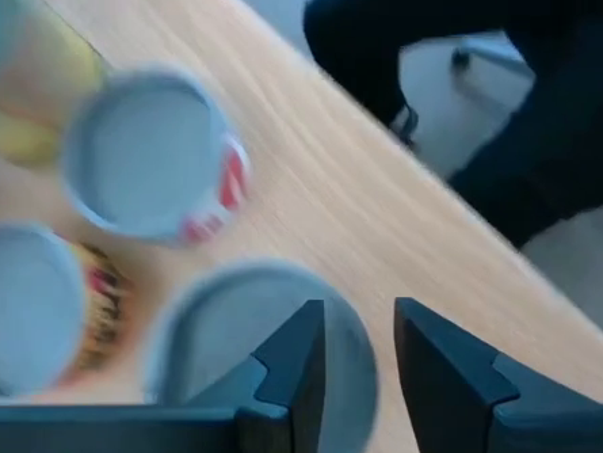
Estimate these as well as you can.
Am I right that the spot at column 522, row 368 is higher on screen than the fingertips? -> No.
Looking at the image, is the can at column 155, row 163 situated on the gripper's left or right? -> The can at column 155, row 163? left.
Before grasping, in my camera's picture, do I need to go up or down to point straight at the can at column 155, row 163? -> In the picture, up.
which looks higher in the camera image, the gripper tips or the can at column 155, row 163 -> The can at column 155, row 163 is higher in the camera image.
